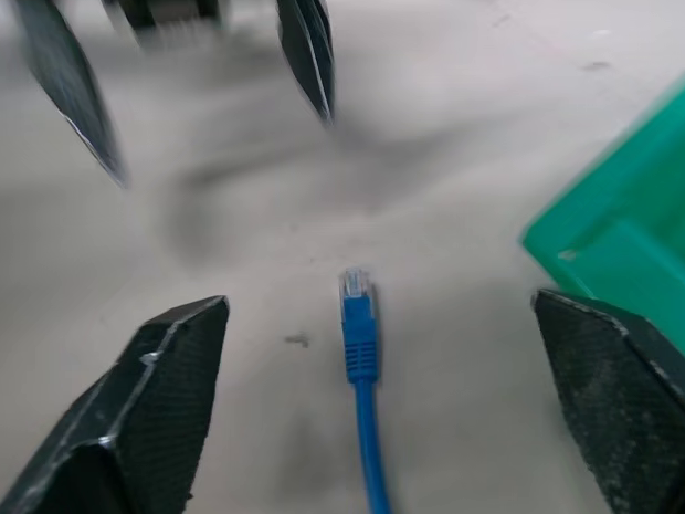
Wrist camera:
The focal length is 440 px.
farthest of pixel 254,234 and pixel 647,147	pixel 254,234
pixel 314,485 observed depth	4.6 inches
range to pixel 409,359	5.5 inches
pixel 98,397 z-depth	2.4 inches
